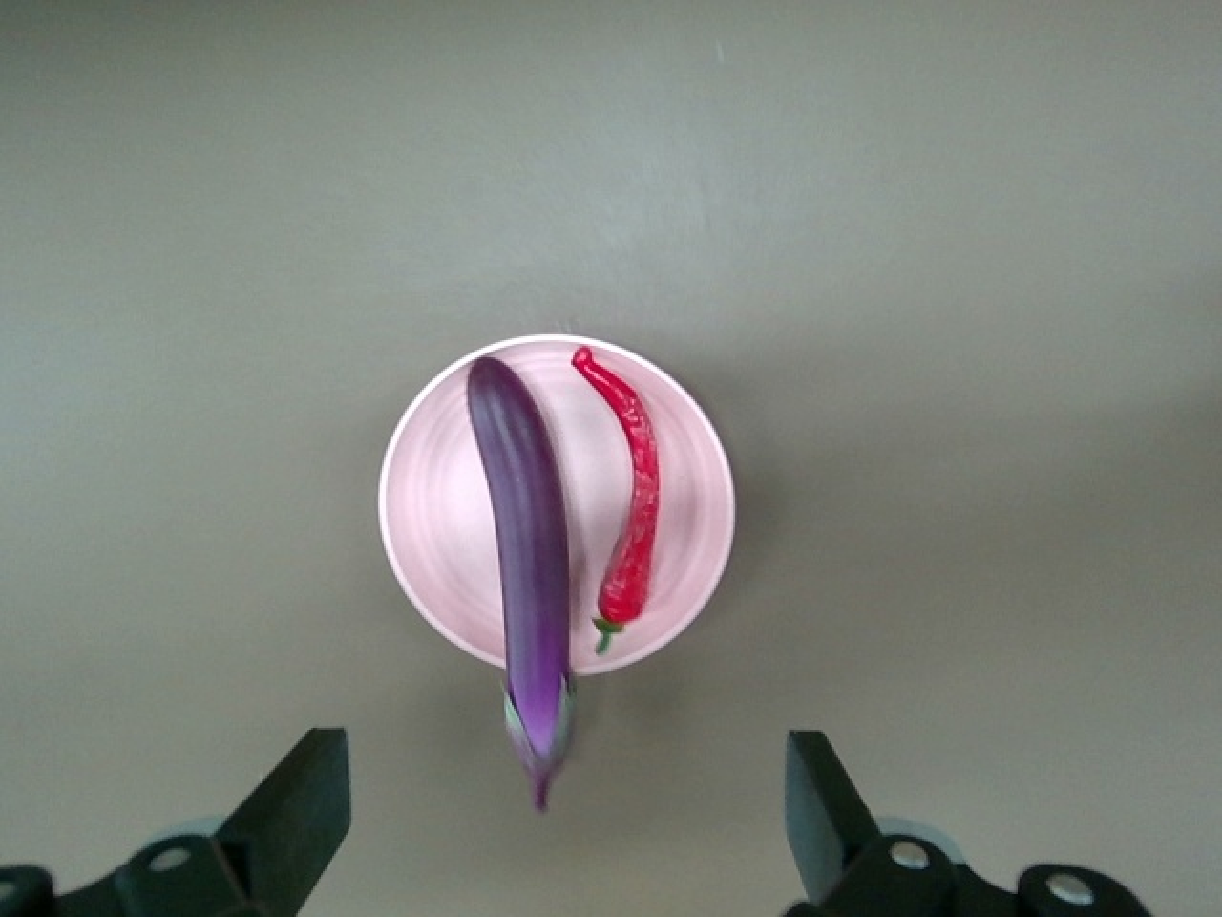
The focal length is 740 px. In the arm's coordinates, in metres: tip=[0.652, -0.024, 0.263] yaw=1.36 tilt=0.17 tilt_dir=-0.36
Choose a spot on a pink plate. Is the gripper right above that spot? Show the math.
Pink plate: at (434, 507)
Going straight down, the gripper lands at: (610, 457)
Offset right in the picture ≈ -0.103 m
Offset up in the picture ≈ -0.027 m
Picture right, in the arm's axes = (cos(yaw), sin(yaw)) = (cos(1.36), sin(1.36)) = (0.209, 0.978)
Picture up, in the arm's axes = (-sin(yaw), cos(yaw)) = (-0.978, 0.209)
Move = offset right × picture right + offset up × picture up = -0.103 × (0.209, 0.978) + (-0.027) × (-0.978, 0.209) = (0.005, -0.106) m
New position = tip + move = (0.652, -0.024) + (0.005, -0.106) = (0.657, -0.130) m
Length of the move = √(0.005² + (-0.106)²) = 0.106 m
Lined up (within 0.02 m)? 0.106 ≥ 0.02, so no
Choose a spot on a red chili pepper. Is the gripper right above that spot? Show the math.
Red chili pepper: at (625, 583)
Going straight down, the gripper lands at: (610, 457)
Offset right in the picture ≈ 0.008 m
Offset up in the picture ≈ -0.070 m
Picture right, in the arm's axes = (cos(yaw), sin(yaw)) = (cos(1.36), sin(1.36)) = (0.209, 0.978)
Picture up, in the arm's axes = (-sin(yaw), cos(yaw)) = (-0.978, 0.209)
Move = offset right × picture right + offset up × picture up = 0.008 × (0.209, 0.978) + (-0.070) × (-0.978, 0.209) = (0.070, -0.007) m
New position = tip + move = (0.652, -0.024) + (0.070, -0.007) = (0.722, -0.031) m
Length of the move = √(0.070² + (-0.007)²) = 0.070 m
Lined up (within 0.02 m)? 0.070 ≥ 0.02, so no
